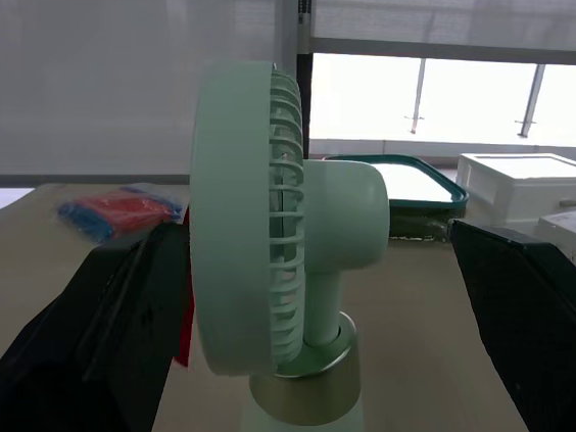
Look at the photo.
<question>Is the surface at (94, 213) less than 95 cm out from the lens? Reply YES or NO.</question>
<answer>YES</answer>
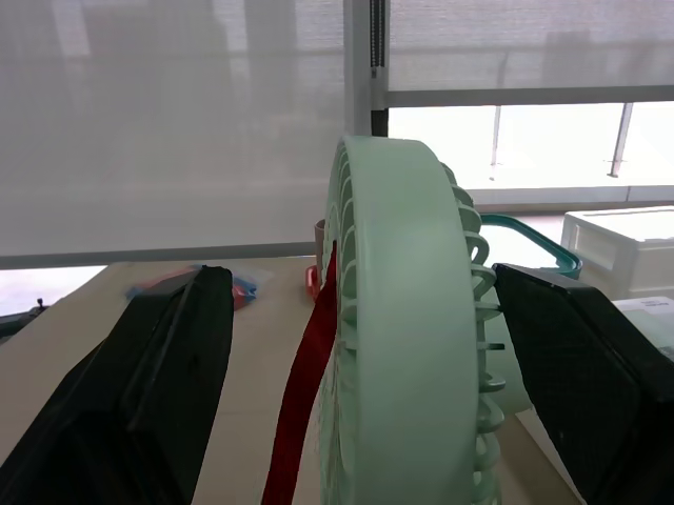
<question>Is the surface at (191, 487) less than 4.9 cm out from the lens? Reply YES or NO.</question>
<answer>NO</answer>
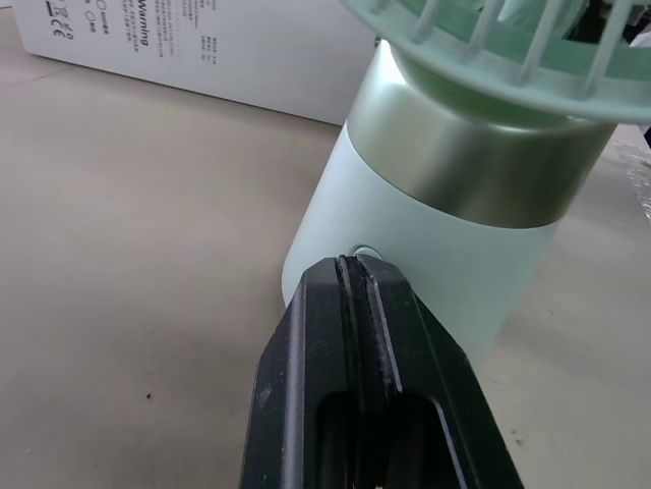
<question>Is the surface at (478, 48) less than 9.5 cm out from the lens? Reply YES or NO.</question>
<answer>YES</answer>
